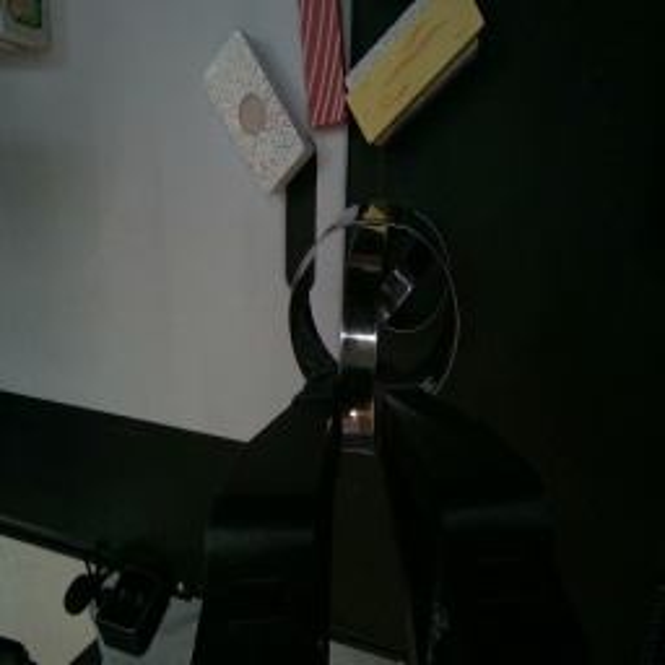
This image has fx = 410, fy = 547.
What's the z-distance of the yellow block near (416, 66) from the camera? Answer in millimetres. Roughly is fine. Don't use digits.
Two hundred twelve millimetres.
Is the spot at pixel (448, 510) or is the white board near (131, 235) the farther one from the camera?
The white board near (131, 235).
what depth is the spot at pixel (136, 562) at
Answer in millimetres. Roughly is fine. Don't use digits.
Three hundred eighty-nine millimetres.
Tell me whether the spot at pixel (175, 513) is closer to the camera than the spot at pixel (307, 546).
No.
